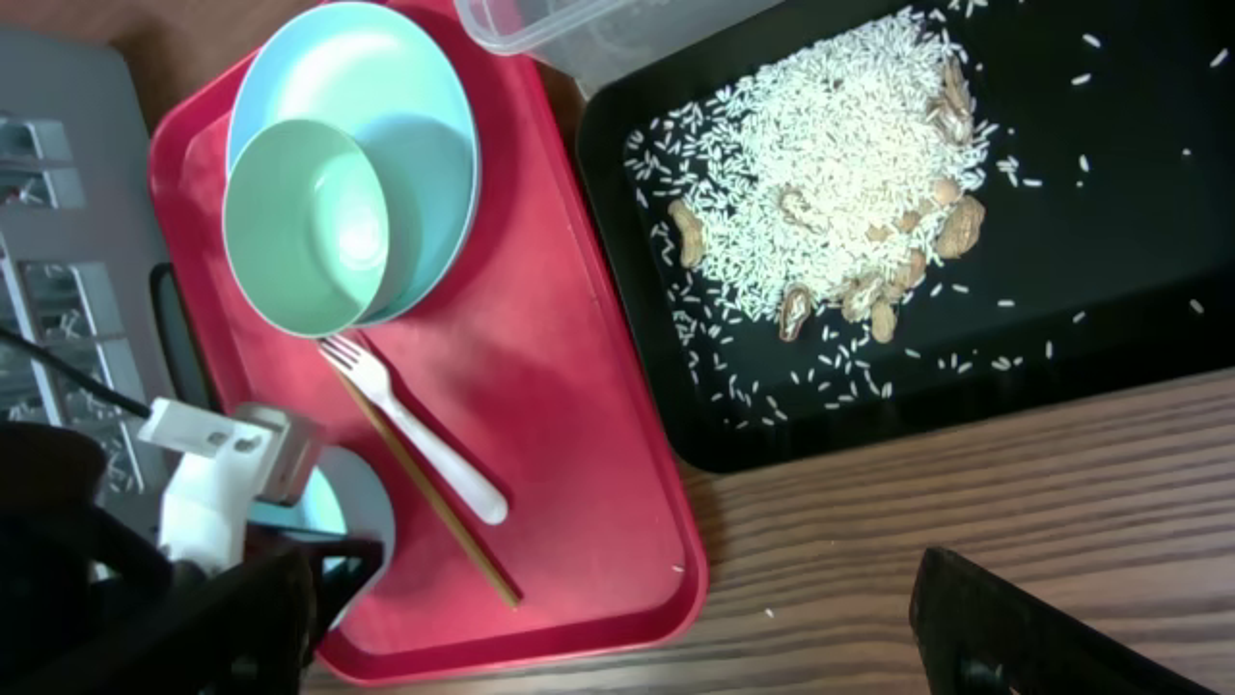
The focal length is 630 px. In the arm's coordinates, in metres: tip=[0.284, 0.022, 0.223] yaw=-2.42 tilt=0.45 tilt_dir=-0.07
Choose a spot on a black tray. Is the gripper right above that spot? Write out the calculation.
Black tray: pixel (1112, 250)
Going straight down, the gripper lands at: (764, 367)
Error right in the image ≈ 0.140 m
Error up in the image ≈ 0.058 m
Image right, in the arm's axes = (cos(yaw), sin(yaw)) = (cos(-2.42), sin(-2.42)) = (-0.751, -0.661)
Image up, in the arm's axes = (-sin(yaw), cos(yaw)) = (0.661, -0.751)
Move = error right × image right + error up × image up = 0.140 × (-0.751, -0.661) + 0.058 × (0.661, -0.751) = (-0.067, -0.136) m
Goal = tip + move = (0.284, 0.022) + (-0.067, -0.136) = (0.217, -0.114) m
Length of the move = √((-0.067)² + (-0.136)²) = 0.152 m
Lined up (within 0.02 m)? 0.152 ≥ 0.02, so no
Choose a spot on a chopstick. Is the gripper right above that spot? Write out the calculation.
Chopstick: pixel (396, 446)
Going straight down, the gripper lands at: (764, 367)
Error right in the image ≈ -0.226 m
Error up in the image ≈ -0.063 m
Image right, in the arm's axes = (cos(yaw), sin(yaw)) = (cos(-2.42), sin(-2.42)) = (-0.751, -0.661)
Image up, in the arm's axes = (-sin(yaw), cos(yaw)) = (0.661, -0.751)
Move = error right × image right + error up × image up = -0.226 × (-0.751, -0.661) + (-0.063) × (0.661, -0.751) = (0.128, 0.197) m
Goal = tip + move = (0.284, 0.022) + (0.128, 0.197) = (0.412, 0.219) m
Length of the move = √(0.128² + 0.197²) = 0.235 m
Lined up (within 0.02 m)? 0.235 ≥ 0.02, so no
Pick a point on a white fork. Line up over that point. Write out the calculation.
White fork: pixel (354, 360)
Going straight down, the gripper lands at: (764, 367)
Error right in the image ≈ -0.254 m
Error up in the image ≈ -0.008 m
Image right, in the arm's axes = (cos(yaw), sin(yaw)) = (cos(-2.42), sin(-2.42)) = (-0.751, -0.661)
Image up, in the arm's axes = (-sin(yaw), cos(yaw)) = (0.661, -0.751)
Move = error right × image right + error up × image up = -0.254 × (-0.751, -0.661) + (-0.008) × (0.661, -0.751) = (0.185, 0.174) m
Goal = tip + move = (0.284, 0.022) + (0.185, 0.174) = (0.469, 0.196) m
Length of the move = √(0.185² + 0.174²) = 0.254 m
Already lined up (within 0.02 m)? 0.254 ≥ 0.02, so no
